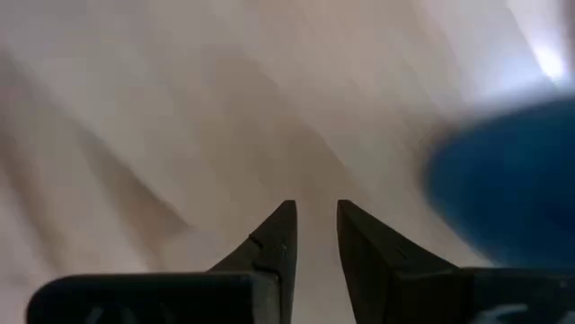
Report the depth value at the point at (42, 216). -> 15.7 centimeters.
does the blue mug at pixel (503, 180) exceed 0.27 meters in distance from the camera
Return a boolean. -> False
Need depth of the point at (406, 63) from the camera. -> 14.5 centimeters.
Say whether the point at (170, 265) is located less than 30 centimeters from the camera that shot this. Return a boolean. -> True
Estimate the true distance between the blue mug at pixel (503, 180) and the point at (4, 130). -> 27.1 centimeters.
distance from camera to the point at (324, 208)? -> 14.5 centimeters.
